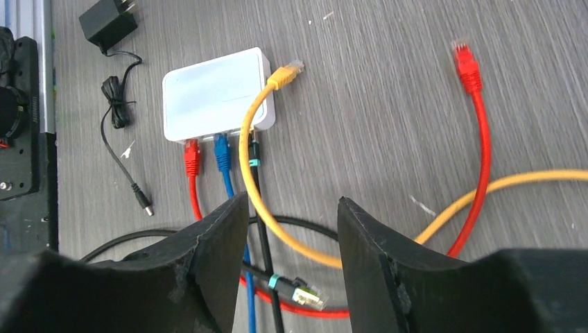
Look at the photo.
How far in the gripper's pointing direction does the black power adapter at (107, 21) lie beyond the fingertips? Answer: 239 mm
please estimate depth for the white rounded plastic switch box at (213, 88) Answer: 270 mm
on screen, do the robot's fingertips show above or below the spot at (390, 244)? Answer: Above
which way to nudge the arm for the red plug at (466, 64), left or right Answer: Right
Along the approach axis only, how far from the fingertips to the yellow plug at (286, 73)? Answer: 139 mm
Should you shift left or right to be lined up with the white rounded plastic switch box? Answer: Left
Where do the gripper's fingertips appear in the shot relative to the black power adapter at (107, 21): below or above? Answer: Below
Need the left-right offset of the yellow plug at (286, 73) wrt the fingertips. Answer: 5 mm to the left
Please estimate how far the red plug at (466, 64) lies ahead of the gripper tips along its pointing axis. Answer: 121 mm
